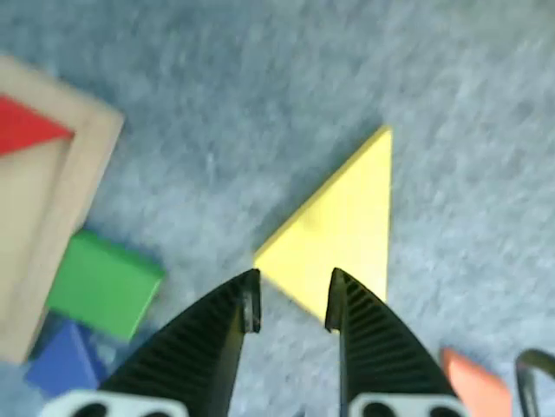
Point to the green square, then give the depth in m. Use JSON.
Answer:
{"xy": [104, 282], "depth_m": 0.148}

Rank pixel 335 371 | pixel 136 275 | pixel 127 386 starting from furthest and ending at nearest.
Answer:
pixel 335 371, pixel 136 275, pixel 127 386

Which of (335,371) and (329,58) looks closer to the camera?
(329,58)

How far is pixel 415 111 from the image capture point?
13.1 centimetres

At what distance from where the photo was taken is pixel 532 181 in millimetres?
140

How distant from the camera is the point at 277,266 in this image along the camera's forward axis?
14.8 cm

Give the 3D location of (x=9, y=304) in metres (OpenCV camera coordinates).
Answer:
(-0.115, 0.039, 0.162)

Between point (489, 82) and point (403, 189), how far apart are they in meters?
0.044

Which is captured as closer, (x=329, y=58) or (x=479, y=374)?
(x=329, y=58)

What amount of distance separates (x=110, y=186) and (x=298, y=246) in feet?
0.237

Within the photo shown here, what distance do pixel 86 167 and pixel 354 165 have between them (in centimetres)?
8.9

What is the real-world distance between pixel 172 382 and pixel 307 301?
0.081 m

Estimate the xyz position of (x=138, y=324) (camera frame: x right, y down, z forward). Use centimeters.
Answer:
(-5.9, 4.6, 15.7)

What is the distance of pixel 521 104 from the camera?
0.130m

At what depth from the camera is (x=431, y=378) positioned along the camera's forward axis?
82mm

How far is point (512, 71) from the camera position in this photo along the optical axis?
4.97 inches

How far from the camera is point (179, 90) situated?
13.0 centimetres

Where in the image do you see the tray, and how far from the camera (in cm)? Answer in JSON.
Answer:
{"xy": [65, 200], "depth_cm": 13.5}

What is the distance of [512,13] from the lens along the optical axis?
0.120m

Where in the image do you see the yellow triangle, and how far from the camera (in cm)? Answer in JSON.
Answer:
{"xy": [342, 226], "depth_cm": 14.1}
